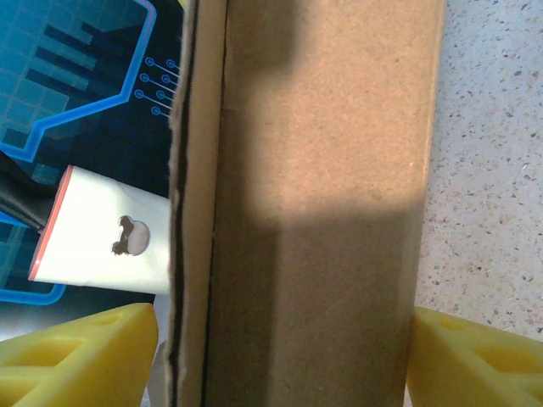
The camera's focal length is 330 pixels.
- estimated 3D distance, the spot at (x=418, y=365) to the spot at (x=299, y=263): 0.039 metres
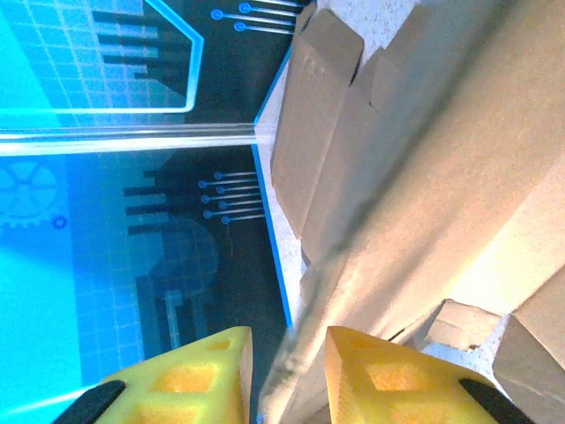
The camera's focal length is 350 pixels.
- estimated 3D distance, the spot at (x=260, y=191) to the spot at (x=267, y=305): 0.270 metres
